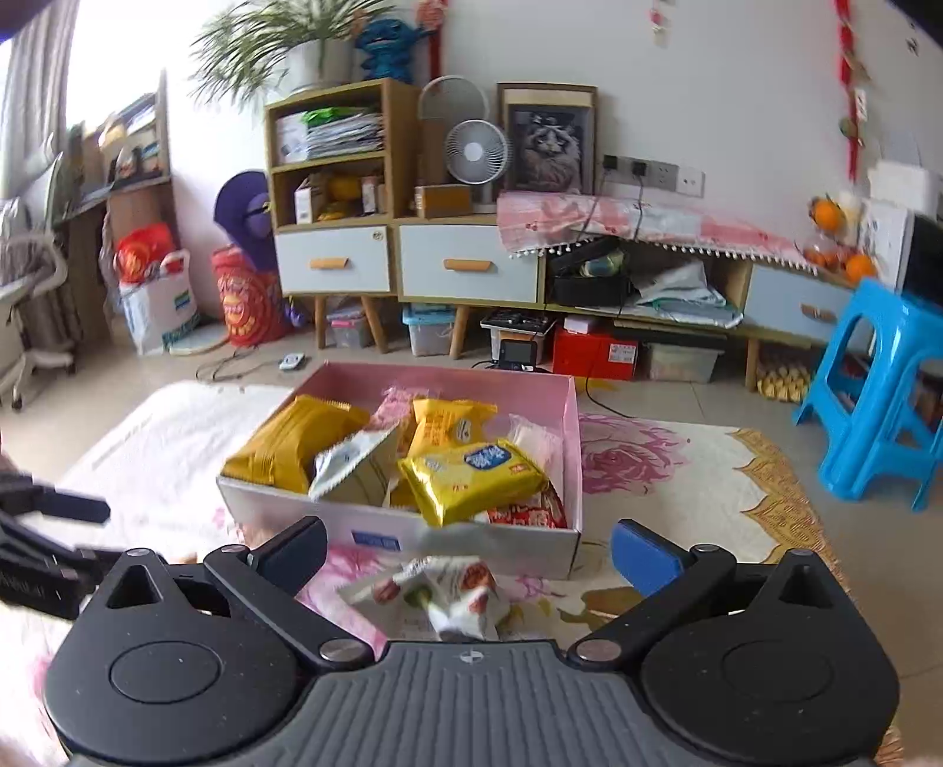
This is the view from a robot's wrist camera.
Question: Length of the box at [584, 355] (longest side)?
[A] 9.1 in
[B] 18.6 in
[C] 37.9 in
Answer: A

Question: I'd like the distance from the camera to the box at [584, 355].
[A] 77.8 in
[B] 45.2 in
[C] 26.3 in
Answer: B

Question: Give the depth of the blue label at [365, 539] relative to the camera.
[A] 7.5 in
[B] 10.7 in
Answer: B

